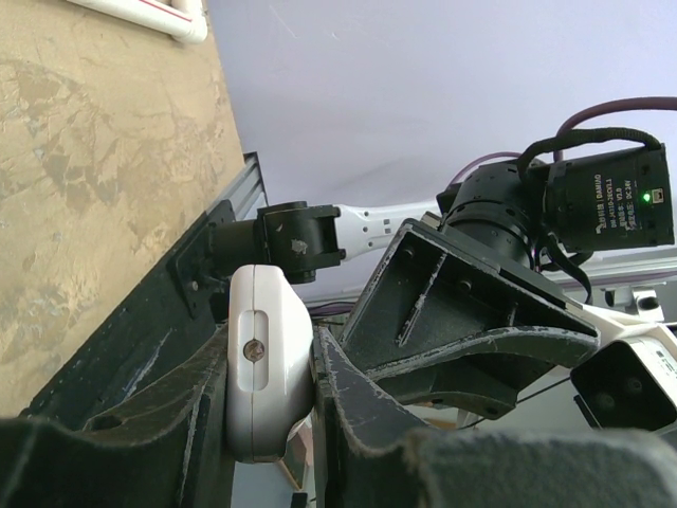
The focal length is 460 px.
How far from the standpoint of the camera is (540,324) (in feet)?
0.70

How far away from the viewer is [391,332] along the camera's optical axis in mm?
196

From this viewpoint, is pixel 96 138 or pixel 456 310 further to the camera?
pixel 96 138

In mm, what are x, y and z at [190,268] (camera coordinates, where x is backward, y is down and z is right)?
(-463, 15, -154)

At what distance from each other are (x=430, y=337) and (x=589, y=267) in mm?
725

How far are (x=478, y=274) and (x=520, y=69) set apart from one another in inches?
24.12

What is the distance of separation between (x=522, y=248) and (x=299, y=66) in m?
0.56

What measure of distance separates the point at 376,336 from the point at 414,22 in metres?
0.63

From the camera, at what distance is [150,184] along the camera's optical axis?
41.1 centimetres

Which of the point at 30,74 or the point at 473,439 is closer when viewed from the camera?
the point at 473,439

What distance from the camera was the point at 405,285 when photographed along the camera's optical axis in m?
0.21

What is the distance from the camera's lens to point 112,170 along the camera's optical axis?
0.35 meters

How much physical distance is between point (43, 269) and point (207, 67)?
1.403 feet

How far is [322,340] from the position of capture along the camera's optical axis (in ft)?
0.41

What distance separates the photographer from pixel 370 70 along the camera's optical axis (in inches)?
28.14

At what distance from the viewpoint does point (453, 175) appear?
2.575ft

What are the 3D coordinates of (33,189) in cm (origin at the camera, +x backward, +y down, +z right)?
(-26.5, -4.0, -18.8)

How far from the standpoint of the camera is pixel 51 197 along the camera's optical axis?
0.920ft

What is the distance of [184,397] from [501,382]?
0.687 feet

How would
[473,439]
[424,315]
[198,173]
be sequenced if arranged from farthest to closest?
[198,173], [424,315], [473,439]

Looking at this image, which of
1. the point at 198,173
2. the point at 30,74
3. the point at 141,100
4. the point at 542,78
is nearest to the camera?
the point at 30,74

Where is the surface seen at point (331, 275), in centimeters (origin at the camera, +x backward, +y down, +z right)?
(-86.5, 4.1, -1.5)

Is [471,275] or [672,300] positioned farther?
[672,300]
